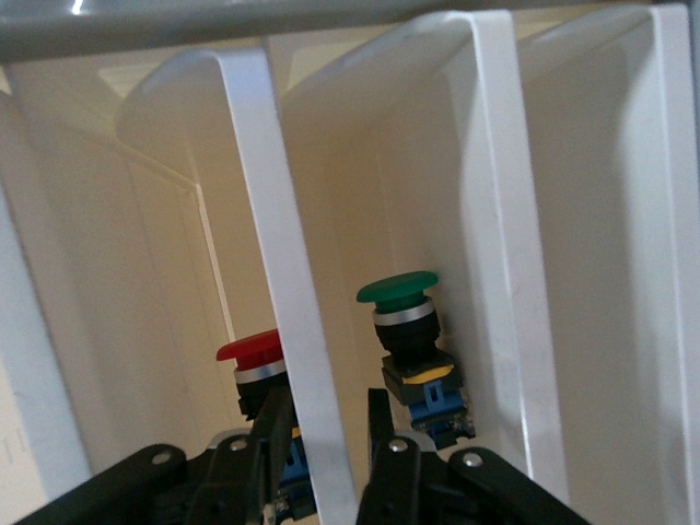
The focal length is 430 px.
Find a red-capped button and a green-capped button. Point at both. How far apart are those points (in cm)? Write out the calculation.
Red-capped button: pixel (256, 350), depth ≈ 18.3 cm
Green-capped button: pixel (399, 292), depth ≈ 18.7 cm
Offset in the image plane ≈ 6.7 cm
Depth offset = 18.7 - 18.3 = 0.4 cm
Distance = √(offset in the image plane² + depth offset²) = √(6.7² + 0.4²) = 6.7 cm
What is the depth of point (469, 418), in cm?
18.8
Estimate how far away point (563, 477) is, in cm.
13.1
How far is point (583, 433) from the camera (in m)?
0.208
